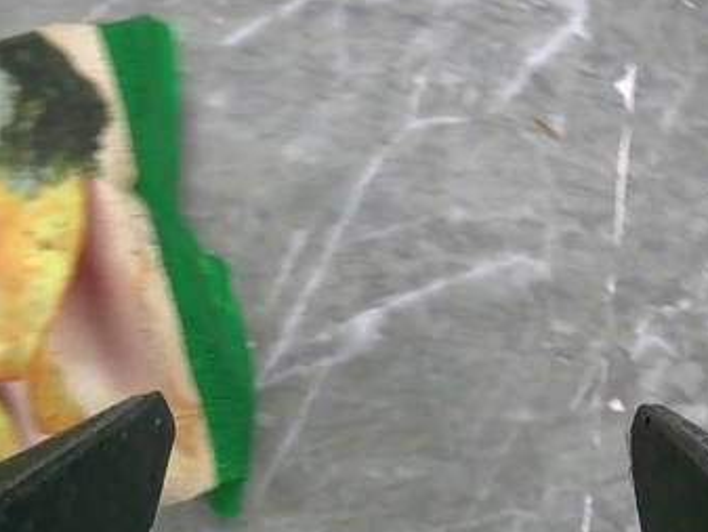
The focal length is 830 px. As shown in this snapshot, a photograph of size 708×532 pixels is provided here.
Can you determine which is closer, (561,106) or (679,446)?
(679,446)

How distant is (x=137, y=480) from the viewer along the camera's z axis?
13.6 cm

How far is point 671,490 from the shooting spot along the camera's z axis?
0.12 metres

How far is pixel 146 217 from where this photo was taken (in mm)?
250

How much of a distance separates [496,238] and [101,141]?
0.18 meters

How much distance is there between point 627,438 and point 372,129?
177mm

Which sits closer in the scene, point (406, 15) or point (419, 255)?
point (419, 255)

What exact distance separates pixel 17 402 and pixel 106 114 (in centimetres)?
9.1

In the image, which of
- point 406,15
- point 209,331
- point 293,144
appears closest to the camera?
point 209,331

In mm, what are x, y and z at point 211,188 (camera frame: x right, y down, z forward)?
(-56, -30, 335)

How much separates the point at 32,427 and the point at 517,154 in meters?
0.25

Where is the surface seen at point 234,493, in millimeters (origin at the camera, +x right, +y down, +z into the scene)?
(-37, 70, 254)

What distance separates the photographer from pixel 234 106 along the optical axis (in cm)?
34.7

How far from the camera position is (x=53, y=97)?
0.824ft

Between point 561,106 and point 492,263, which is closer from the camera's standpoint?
point 492,263

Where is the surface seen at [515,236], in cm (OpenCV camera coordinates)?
(7.3, -1.3, 36.8)

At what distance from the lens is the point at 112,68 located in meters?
0.27

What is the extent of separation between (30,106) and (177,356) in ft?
0.27

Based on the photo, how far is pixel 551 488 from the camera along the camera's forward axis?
34.0 centimetres

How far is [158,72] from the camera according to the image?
0.968ft

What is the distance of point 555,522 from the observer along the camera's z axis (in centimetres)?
33.6

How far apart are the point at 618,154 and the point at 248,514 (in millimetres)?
242

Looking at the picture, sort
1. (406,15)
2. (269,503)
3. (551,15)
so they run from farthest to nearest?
(551,15), (406,15), (269,503)
